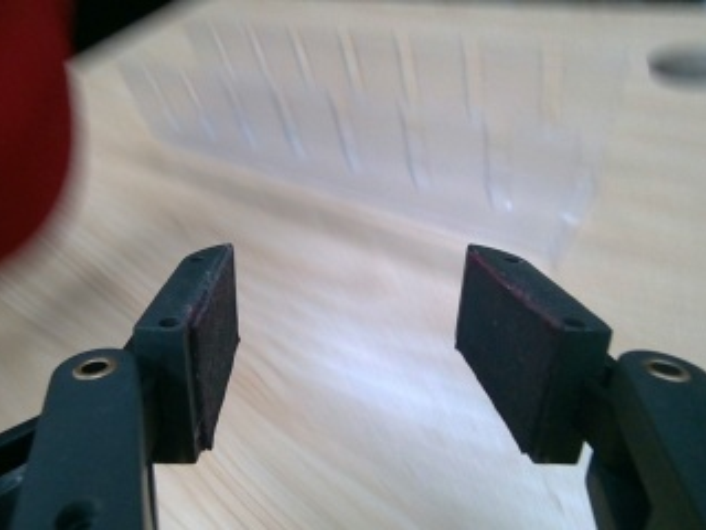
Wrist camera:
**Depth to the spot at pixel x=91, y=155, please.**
38.8 centimetres.

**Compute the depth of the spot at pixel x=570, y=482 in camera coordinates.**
17.4 centimetres.

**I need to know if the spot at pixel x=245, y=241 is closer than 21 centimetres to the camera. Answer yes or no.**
No.

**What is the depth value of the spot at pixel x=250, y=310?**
24.7 centimetres.

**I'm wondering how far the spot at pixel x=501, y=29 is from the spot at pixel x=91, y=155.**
36.8 centimetres.

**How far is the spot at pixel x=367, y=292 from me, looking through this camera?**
24.4 centimetres.

